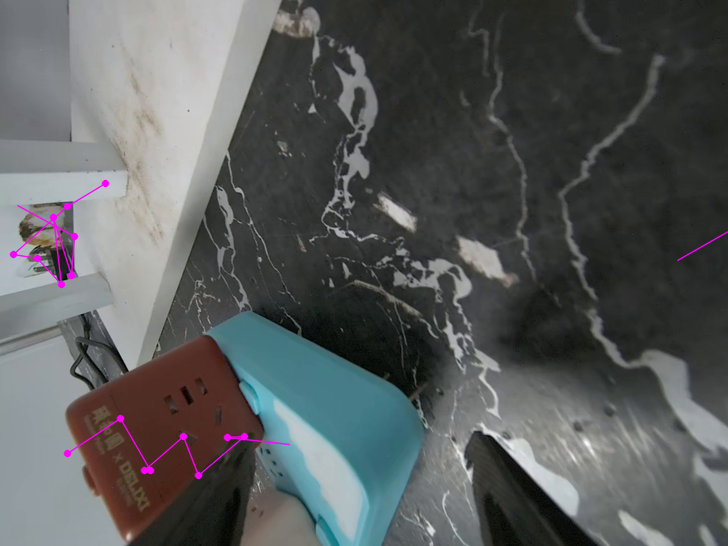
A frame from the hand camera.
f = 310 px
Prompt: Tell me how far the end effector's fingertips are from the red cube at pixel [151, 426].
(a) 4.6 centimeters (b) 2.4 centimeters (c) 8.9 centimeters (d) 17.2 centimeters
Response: (c)

